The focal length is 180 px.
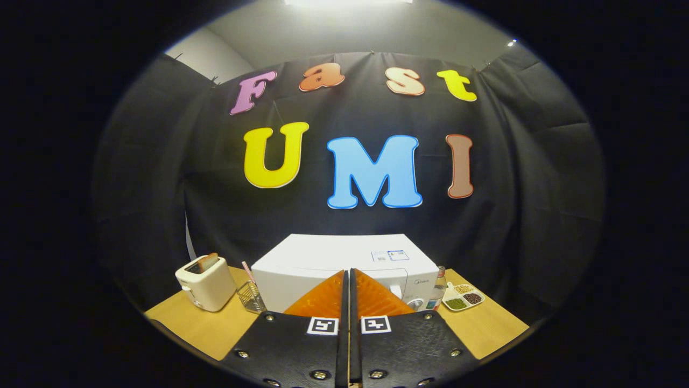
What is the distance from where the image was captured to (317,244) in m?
0.49

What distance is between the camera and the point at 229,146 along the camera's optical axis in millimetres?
667

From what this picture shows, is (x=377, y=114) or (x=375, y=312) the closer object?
(x=375, y=312)

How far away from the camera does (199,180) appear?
2.207ft

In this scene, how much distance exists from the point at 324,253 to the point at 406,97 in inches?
30.26

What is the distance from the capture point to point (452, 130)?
0.60 metres

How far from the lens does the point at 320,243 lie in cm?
49.7

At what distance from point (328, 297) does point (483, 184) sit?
2.651ft

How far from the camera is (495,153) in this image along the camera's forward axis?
1.887 ft

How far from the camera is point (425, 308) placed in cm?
31.1

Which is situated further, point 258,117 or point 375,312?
point 258,117

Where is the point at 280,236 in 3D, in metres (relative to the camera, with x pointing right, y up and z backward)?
(-0.282, -0.166, -0.672)

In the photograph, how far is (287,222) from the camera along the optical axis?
66.7 centimetres

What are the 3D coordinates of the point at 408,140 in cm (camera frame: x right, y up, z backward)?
(22.8, 26.8, -61.6)

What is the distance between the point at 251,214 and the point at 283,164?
0.28 metres

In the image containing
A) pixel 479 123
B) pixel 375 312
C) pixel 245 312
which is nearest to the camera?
pixel 375 312

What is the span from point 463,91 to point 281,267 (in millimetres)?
1129

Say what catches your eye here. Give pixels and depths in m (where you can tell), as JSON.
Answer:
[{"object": "small bottle", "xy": [440, 285], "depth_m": 0.338}, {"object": "microwave", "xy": [344, 257], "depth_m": 0.391}, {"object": "round knob", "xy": [415, 303], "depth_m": 0.308}, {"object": "small wire basket", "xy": [250, 297]}, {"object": "cream toaster", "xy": [206, 281]}]
